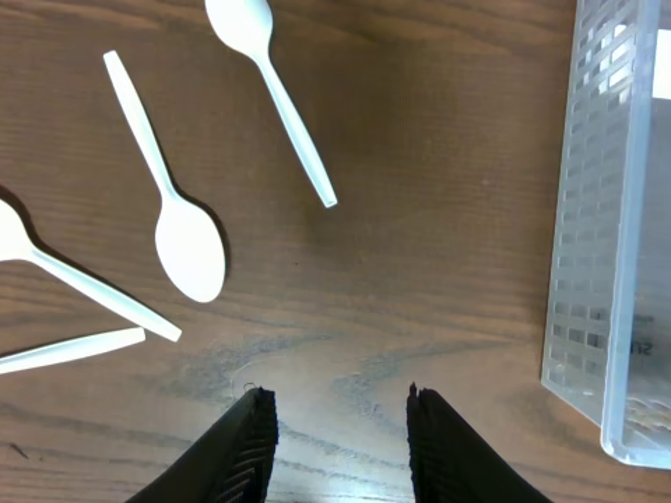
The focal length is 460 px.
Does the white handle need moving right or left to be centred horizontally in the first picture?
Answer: right
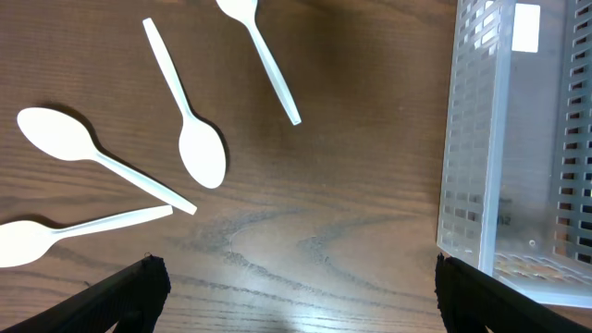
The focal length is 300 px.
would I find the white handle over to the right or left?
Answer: left
